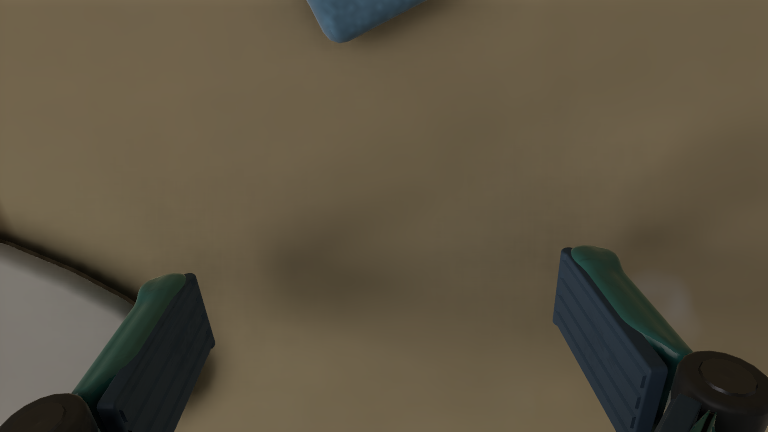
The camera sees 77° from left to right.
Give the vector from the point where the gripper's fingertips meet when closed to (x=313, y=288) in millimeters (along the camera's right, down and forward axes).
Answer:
(-21, 1, 19)

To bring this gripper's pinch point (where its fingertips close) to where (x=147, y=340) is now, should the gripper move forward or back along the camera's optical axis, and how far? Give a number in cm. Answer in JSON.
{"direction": "back", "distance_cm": 2.9}

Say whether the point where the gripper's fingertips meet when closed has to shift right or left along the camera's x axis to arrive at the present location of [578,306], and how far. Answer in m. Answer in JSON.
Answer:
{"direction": "right", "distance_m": 0.048}

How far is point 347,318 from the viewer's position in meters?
0.160

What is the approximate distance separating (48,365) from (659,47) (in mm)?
201

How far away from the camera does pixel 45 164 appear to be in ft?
0.435

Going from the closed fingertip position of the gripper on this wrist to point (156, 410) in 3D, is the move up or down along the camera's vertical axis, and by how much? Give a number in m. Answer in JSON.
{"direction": "down", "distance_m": 0.020}

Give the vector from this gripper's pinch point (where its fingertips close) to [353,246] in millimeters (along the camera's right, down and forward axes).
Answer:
(-8, -13, 13)

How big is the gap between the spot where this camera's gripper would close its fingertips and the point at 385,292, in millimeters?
21

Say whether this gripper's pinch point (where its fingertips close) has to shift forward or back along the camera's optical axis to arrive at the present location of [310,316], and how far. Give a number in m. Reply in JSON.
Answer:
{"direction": "forward", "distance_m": 0.024}

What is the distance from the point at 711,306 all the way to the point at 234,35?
16.9cm

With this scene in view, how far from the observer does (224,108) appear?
0.127 meters

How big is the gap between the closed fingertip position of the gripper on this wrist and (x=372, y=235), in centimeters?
2.0

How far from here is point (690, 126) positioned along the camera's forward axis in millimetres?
133

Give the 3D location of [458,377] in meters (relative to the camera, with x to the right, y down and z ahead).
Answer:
(0.027, 0.058, 0.174)

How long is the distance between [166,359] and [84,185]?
0.059 m

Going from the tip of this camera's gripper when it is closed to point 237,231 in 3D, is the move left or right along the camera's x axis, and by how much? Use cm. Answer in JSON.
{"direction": "left", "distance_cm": 4.2}

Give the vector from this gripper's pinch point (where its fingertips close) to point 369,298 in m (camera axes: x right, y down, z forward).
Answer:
(-0.004, 0.005, 0.022)

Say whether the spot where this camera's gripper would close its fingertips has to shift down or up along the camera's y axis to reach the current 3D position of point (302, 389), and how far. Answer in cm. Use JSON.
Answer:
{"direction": "down", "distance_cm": 4.0}

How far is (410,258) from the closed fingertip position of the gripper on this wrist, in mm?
20
